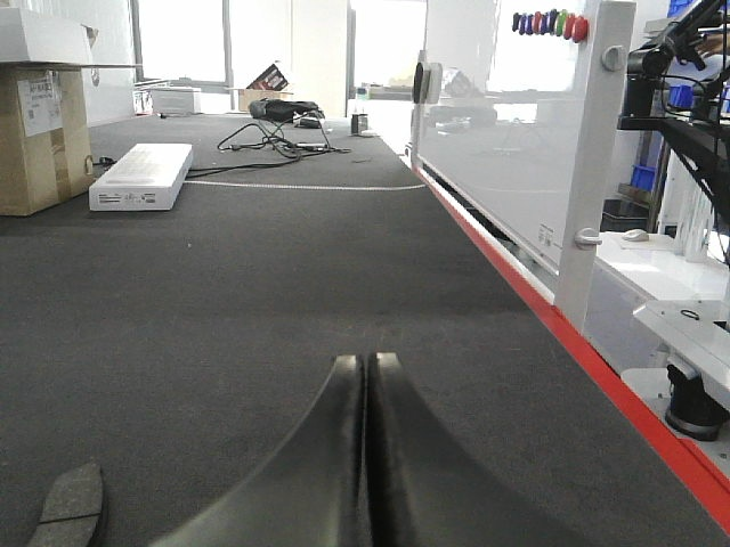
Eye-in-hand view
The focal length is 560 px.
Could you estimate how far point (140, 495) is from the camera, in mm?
355

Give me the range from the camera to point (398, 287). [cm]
72.1

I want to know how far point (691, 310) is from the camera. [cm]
131.0

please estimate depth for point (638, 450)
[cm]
41.8

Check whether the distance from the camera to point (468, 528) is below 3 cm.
No.

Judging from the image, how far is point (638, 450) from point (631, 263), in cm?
153.7

